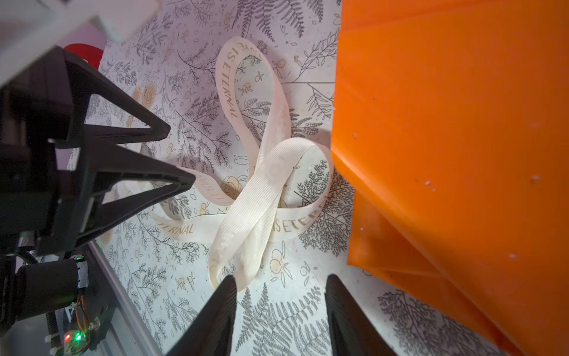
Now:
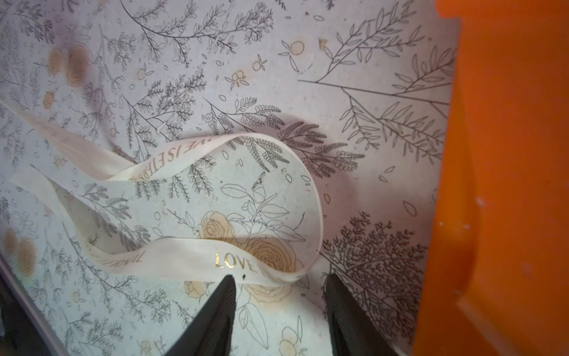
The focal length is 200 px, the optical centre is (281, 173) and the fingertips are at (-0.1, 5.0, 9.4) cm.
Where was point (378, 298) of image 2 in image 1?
[333, 217]
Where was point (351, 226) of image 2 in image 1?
[315, 170]
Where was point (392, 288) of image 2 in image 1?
[342, 208]
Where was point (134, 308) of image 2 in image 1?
[175, 254]
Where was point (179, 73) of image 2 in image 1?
[211, 90]
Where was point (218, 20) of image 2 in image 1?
[235, 55]
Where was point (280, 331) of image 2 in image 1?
[271, 253]
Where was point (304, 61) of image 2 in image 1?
[285, 71]
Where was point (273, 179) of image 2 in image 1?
[265, 149]
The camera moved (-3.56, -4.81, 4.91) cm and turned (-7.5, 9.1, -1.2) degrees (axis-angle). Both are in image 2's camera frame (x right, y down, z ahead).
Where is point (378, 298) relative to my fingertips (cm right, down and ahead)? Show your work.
Match in image 1: (333, 217)
Lens distortion: small
With the camera's turn undone = (333, 217) rotated by (7.5, -9.1, 1.2) degrees = (299, 190)
Shift in y = 190 - 298 = -108 px
Pixels from centre = 190 - 173 = 17 px
Depth = (focal length * move down - pixels from centre * move ahead) / shift = (200 * (-4.81) - 17 * 4.91) / (-108) = (-962 - 83.47) / (-108) = -1045.47 / (-108) = 9.7 cm
Right of the camera ~ 4.7 cm
Down from the camera ~ 5.7 cm
From the fingertips = (right, down, depth) - fingertips = (4.7, 5.7, 9.7) - (-0.1, 5.0, 9.4) = (4.8, 0.7, 0.3) cm
Between the fingers? maybe
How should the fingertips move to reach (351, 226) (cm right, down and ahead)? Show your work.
Match in image 1: (315, 170)
Lens distortion: small
With the camera's turn undone = (315, 170) rotated by (7.5, -9.1, 1.2) degrees = (283, 144)
Shift in y = 144 - 226 = -82 px
Pixels from centre = 144 - 173 = -29 px
Depth = (focal length * move down - pixels from centre * move ahead) / shift = (200 * (-4.81) - (-29) * 4.91) / (-82) = (-962 - (-142.39)) / (-82) = -819.61 / (-82) = 10.0 cm
Right of the camera = (x - centre x) * depth / focal length = (351 - 281) * 10.0 / 200 = 3.5 cm
Down from the camera = (y - centre y) * depth / focal length = (226 - 173) * 10.0 / 200 = 2.6 cm
From the fingertips = (right, down, depth) - fingertips = (3.5, 2.6, 10.0) - (-0.1, 5.0, 9.4) = (3.6, -2.4, 0.6) cm
Between the fingers? no
